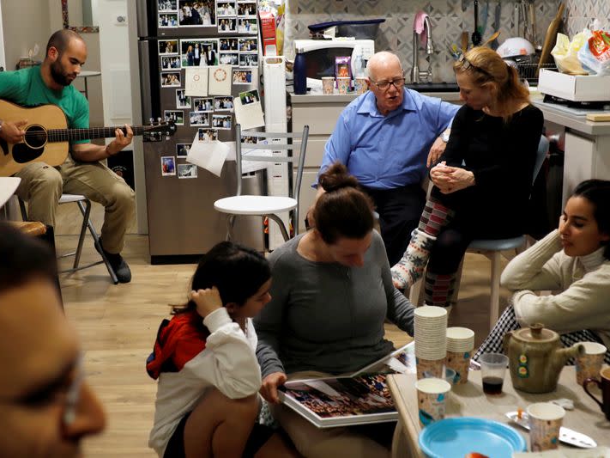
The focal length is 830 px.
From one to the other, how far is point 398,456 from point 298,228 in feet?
8.76

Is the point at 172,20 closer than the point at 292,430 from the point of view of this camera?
No

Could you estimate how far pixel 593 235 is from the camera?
6.98 ft

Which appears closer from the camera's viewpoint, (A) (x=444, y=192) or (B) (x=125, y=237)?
(A) (x=444, y=192)

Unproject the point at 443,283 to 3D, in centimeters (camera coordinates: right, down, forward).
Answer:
(54, 22, 326)

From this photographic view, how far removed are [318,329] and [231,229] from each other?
1.98 meters

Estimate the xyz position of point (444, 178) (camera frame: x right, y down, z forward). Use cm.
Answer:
(53, -19, 312)

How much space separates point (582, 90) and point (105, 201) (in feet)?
7.76

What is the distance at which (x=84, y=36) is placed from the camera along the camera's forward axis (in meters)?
7.48

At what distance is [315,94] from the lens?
4610 millimetres

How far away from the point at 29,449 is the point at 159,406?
166 centimetres

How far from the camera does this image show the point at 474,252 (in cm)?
329

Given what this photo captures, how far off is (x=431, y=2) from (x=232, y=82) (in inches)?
58.4

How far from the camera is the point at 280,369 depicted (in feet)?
6.63

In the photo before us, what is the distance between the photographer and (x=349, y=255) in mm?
2101

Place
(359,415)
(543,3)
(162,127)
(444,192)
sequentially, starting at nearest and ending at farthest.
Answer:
(359,415) < (444,192) < (162,127) < (543,3)

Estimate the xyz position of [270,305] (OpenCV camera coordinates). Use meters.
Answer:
(-0.09, 0.20, 2.15)

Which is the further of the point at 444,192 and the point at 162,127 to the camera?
the point at 162,127

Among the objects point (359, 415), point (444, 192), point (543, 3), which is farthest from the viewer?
point (543, 3)

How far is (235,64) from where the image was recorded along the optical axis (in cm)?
452

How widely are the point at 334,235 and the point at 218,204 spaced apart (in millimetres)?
1929

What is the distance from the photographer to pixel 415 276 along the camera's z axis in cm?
331

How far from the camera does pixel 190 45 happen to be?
449 cm
